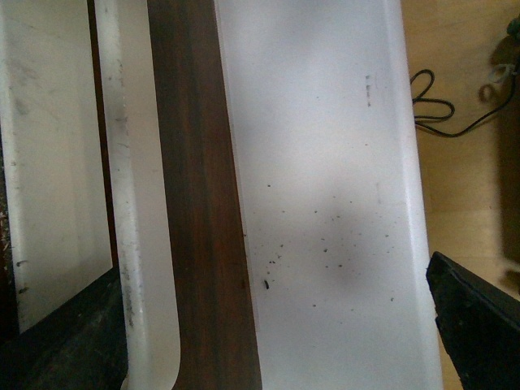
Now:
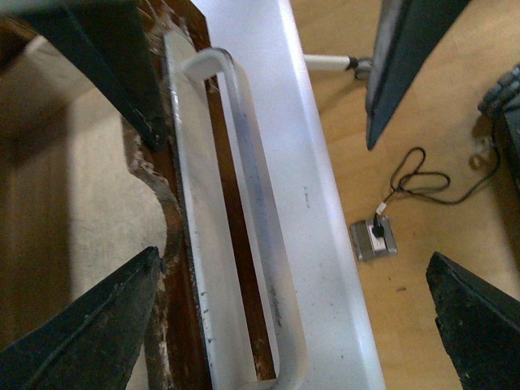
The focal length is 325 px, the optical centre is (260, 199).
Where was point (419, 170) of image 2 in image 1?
[423, 96]
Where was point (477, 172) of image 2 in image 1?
[484, 104]
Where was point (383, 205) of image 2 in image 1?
hidden
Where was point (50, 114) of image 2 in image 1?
out of view
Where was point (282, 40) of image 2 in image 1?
out of view
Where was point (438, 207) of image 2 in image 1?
[435, 138]
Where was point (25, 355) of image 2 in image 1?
on the gripper
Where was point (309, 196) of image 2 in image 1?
[373, 90]
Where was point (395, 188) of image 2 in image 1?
hidden
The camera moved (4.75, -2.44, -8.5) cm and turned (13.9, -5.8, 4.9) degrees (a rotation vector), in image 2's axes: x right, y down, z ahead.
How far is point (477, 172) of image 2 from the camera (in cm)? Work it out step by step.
Same point in image 1: (484, 104)
Lens distortion: small
Without the rotation = (484, 104) rotated by (-13.9, 5.8, -4.9) degrees = (517, 161)
Shift in x = 517 − 477 = 40 px
Pixels from centre = 517 − 260 = 257 px
Depth = (focal length × move right − pixels from centre × move ahead) / shift = (325 × 4.75 − 257 × (-8.5)) / 40 = (1543.75 − (-2184.5)) / 40 = 3728.25 / 40 = 93.2 cm
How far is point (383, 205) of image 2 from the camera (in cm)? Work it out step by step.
Same point in image 1: hidden, so can't triangulate
Depth ≈ 102.5 cm
